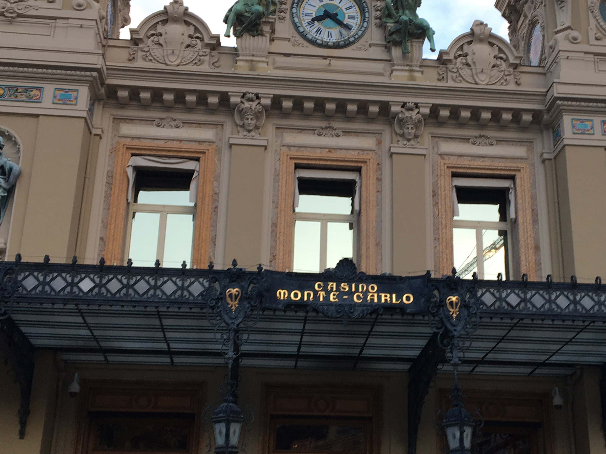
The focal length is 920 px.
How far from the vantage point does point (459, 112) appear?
19.0 metres

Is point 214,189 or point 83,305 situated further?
point 214,189

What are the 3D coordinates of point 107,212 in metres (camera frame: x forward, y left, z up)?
(18.23, 3.82, 0.28)

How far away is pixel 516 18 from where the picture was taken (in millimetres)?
23288

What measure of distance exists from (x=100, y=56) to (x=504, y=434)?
10.9 metres

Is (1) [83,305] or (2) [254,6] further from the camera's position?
(2) [254,6]

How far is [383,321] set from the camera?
15.0 m

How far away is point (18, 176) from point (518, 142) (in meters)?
10.1

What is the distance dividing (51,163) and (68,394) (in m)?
4.31

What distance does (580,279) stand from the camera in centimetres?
1715

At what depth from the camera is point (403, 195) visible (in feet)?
60.3

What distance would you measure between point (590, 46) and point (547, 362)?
276 inches

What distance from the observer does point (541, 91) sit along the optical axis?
19086mm

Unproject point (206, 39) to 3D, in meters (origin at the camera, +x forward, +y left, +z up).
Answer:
(19.44, 2.02, 3.95)

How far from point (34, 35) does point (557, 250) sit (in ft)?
37.0

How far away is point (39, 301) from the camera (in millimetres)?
14236

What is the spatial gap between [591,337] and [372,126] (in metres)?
6.46

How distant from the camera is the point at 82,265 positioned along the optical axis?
568 inches

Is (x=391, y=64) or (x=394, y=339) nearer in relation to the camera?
(x=394, y=339)

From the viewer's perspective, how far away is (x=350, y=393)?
1747 centimetres

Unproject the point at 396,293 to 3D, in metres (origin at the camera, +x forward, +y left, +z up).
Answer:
(14.30, -1.47, -1.04)
